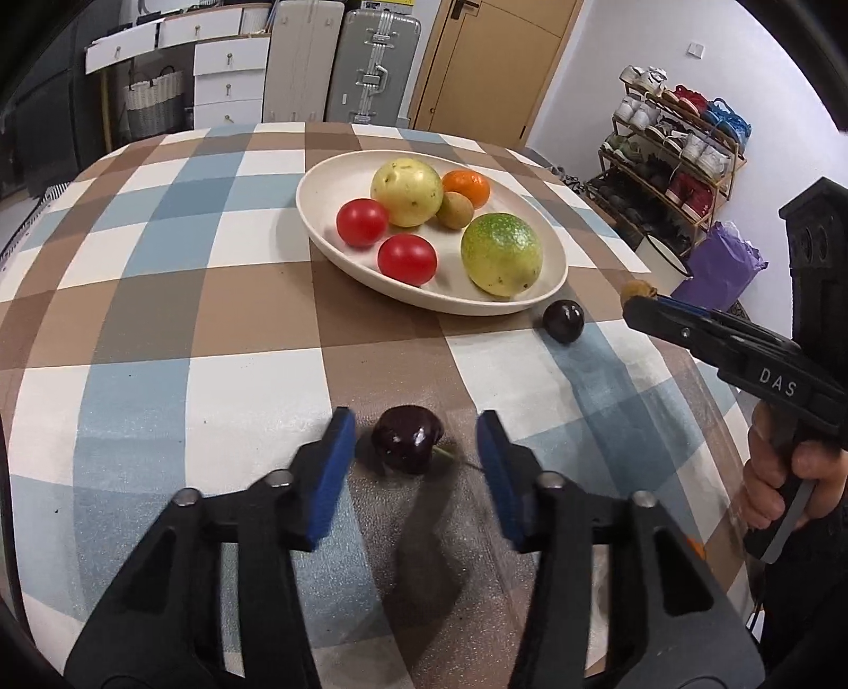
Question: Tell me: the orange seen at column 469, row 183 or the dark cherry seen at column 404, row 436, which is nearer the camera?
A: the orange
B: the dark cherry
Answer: B

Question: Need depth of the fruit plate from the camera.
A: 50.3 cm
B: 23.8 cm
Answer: B

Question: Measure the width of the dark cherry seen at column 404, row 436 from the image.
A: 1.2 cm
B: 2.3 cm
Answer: B

